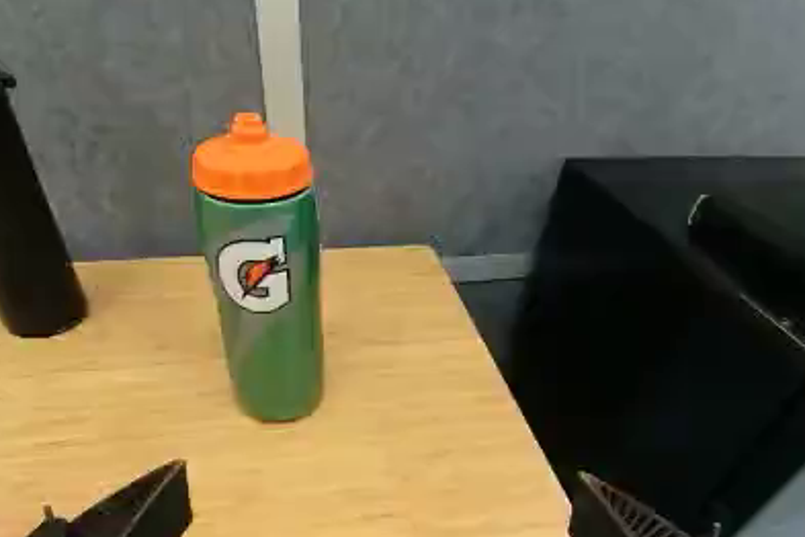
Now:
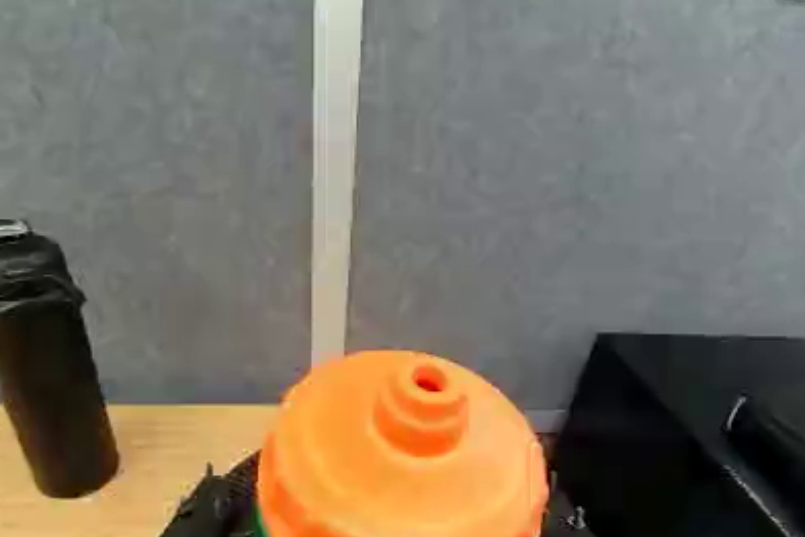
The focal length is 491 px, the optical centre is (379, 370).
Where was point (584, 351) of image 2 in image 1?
[552, 182]
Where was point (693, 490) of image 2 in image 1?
[655, 284]
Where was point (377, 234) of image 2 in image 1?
[330, 48]
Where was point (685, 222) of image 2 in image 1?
[651, 24]
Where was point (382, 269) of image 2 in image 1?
[338, 92]
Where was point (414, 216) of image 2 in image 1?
[367, 24]
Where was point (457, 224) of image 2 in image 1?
[414, 33]
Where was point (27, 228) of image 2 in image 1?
out of view
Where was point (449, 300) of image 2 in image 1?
[412, 127]
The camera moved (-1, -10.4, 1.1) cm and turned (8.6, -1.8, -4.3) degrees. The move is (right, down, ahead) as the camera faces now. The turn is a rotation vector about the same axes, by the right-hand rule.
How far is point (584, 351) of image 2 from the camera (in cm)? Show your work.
Match in image 1: (552, 182)
Lens distortion: small
With the camera's turn undone = (552, 182) rotated by (-8.6, 1.8, 4.3) degrees = (572, 274)
Parallax in y = 274 − 351 = -77 px
Pixels from centre = 274 − 370 = -96 px
Depth = (focal length × move down − pixels from centre × move ahead) ÷ parallax = (491 × (-10.4) − (-96) × 1.1) ÷ (-77) = (-5106.4 − (-105.6)) ÷ (-77) = -5000.8 ÷ (-77) = 64.9 cm
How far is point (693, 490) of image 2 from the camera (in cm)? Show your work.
Match in image 1: (655, 284)
Lens distortion: small
With the camera's turn undone = (655, 284) rotated by (-8.6, 1.8, 4.3) degrees = (675, 379)
Parallax in y = 379 − 490 = -111 px
Pixels from centre = 379 − 370 = 9 px
Depth = (focal length × move down − pixels from centre × move ahead) ÷ parallax = (491 × (-10.4) − 9 × 1.1) ÷ (-111) = (-5106.4 − 9.9) ÷ (-111) = -5116.3 ÷ (-111) = 46.1 cm
